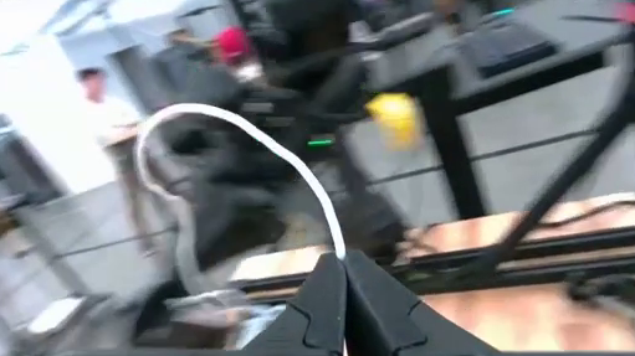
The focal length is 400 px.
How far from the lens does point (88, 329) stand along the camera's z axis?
105.11 inches

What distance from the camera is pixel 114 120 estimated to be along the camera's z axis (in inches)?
127.46

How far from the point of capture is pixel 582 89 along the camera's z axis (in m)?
2.643

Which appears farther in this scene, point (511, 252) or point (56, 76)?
point (56, 76)

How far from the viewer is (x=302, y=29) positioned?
9.91 inches

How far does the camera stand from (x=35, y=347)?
2.464 meters

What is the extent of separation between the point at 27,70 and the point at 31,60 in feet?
0.335

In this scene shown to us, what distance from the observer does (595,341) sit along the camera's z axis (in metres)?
0.442

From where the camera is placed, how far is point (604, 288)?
46.6 centimetres

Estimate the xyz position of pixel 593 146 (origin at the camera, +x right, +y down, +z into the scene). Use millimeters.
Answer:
(300, -34, 444)

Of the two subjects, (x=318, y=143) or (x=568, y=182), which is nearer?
(x=318, y=143)

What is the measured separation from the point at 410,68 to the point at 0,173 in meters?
2.498

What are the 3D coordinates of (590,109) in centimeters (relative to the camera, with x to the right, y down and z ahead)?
(157.8, -39.3, 236.5)

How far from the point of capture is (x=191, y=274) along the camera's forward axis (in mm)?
259

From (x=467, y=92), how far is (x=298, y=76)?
2.218ft

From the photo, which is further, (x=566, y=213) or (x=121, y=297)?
(x=121, y=297)

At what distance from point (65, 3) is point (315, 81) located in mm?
4572
